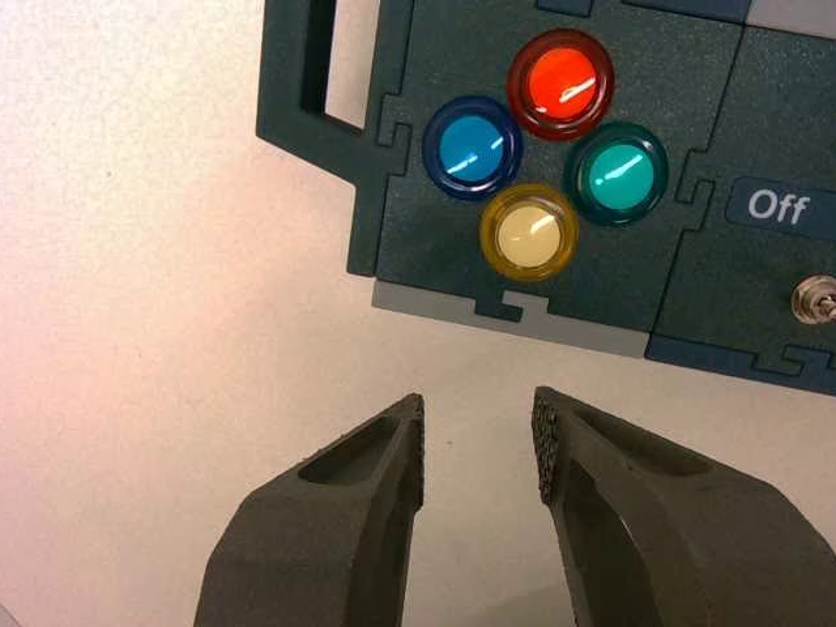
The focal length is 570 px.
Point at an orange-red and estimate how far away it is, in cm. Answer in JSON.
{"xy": [559, 81], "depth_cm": 16.7}
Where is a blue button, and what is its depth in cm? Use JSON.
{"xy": [473, 146], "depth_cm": 17.4}
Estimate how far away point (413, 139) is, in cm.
18.3
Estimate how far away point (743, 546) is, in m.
0.071
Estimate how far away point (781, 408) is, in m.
0.287
